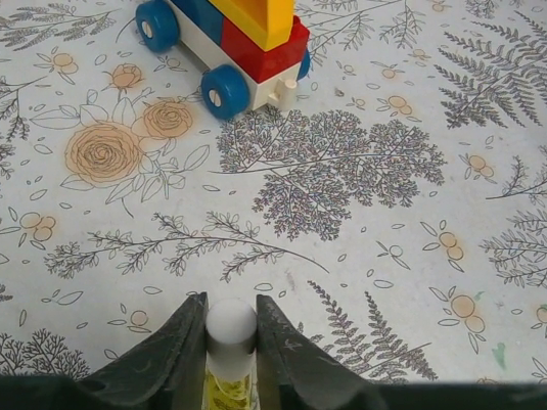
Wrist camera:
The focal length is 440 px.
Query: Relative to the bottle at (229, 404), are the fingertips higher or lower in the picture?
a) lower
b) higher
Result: b
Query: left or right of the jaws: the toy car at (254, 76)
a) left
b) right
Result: b
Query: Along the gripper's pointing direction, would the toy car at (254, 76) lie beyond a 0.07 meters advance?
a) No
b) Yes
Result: b
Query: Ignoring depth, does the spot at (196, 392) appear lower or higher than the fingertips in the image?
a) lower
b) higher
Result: a
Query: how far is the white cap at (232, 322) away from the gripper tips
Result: 21 millimeters.
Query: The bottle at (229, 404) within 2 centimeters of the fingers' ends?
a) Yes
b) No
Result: b
